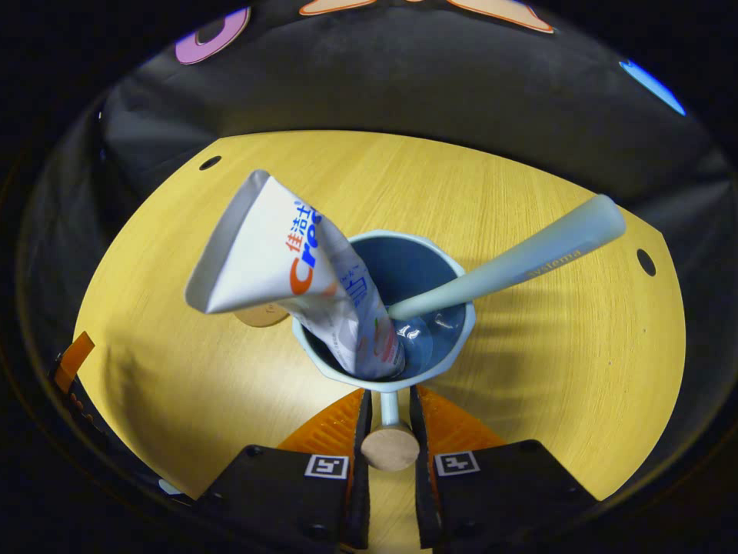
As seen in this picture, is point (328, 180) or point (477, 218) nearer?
point (477, 218)

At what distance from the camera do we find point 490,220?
23.0 centimetres

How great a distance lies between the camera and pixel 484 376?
15.4 centimetres

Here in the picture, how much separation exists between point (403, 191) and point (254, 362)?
0.246 meters

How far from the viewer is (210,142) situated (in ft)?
1.475

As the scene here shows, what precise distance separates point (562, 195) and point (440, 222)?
207 millimetres

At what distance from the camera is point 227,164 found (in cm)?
35.6

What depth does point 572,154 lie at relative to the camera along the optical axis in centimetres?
24.2

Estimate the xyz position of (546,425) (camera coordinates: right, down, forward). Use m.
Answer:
(0.136, 0.133, 0.120)

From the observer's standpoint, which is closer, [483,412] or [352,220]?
[483,412]

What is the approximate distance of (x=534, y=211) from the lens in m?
0.232

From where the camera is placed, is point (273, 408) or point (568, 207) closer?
point (273, 408)

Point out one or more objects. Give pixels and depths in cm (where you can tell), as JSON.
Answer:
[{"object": "pale blue cup", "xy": [436, 265]}, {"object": "pale toothbrush", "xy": [535, 254]}, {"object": "yellow wood-grain desk", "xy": [550, 368], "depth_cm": 14.5}, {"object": "tan coaster", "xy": [262, 316], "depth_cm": 20.0}, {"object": "white toothpaste", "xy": [282, 254]}]

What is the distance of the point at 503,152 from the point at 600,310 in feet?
1.010

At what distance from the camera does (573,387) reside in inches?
5.16

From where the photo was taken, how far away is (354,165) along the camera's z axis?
30.0cm

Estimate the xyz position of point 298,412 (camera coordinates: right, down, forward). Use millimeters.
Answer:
(-56, 117, 157)

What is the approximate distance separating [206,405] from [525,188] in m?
0.450
